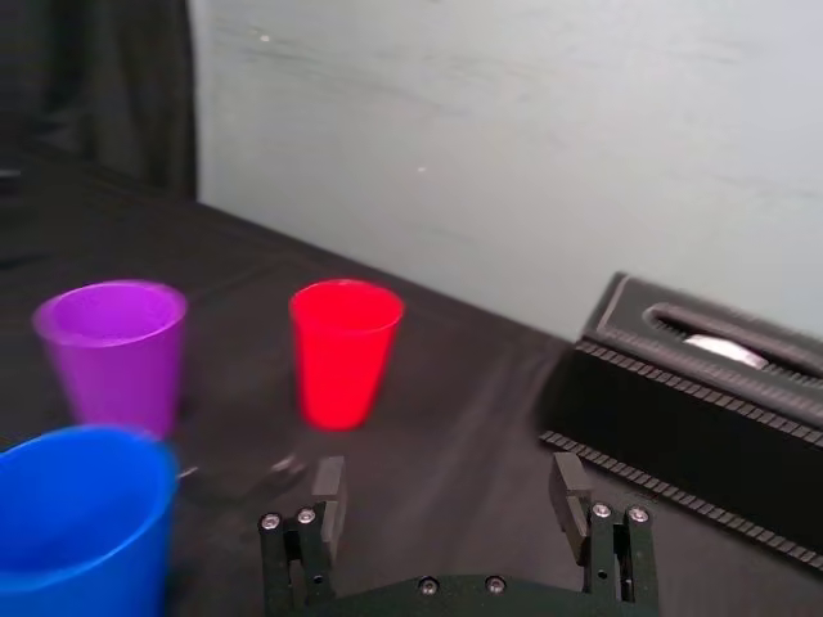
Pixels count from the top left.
max dimension of the red cup @ column 341, row 354 ... 9 cm
farther item, the purple cup @ column 113, row 354 vs the red cup @ column 341, row 354 ... the red cup
the red cup @ column 341, row 354 measured width ... 6 cm
